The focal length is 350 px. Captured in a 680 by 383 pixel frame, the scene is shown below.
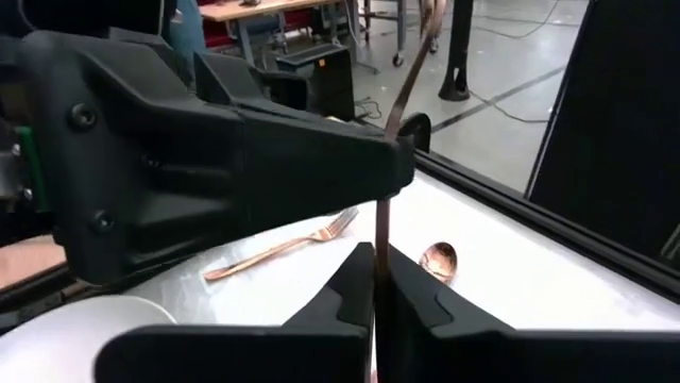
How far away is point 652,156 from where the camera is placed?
1082 millimetres

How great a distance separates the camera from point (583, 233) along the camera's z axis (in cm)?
35.0

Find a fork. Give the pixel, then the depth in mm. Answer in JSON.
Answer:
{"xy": [282, 247], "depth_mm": 385}

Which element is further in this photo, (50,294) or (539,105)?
(539,105)

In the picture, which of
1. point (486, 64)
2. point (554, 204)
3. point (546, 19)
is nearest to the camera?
point (554, 204)

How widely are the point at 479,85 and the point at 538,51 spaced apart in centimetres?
111.5

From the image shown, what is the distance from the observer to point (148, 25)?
5.26 inches

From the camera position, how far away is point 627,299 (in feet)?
0.985

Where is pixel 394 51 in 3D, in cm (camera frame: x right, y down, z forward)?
(56.1, -147.5, 358.2)

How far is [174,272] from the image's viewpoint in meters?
0.377

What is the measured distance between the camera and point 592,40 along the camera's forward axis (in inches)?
44.67

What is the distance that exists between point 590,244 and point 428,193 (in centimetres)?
18.0

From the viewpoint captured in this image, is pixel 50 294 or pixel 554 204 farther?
pixel 554 204

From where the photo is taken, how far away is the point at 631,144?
1122mm

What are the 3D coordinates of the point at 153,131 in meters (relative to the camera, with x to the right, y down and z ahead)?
(-0.049, -0.016, 0.089)

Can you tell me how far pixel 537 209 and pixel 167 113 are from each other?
15.68 inches

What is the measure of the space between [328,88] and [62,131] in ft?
7.526

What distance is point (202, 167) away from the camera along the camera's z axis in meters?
0.091
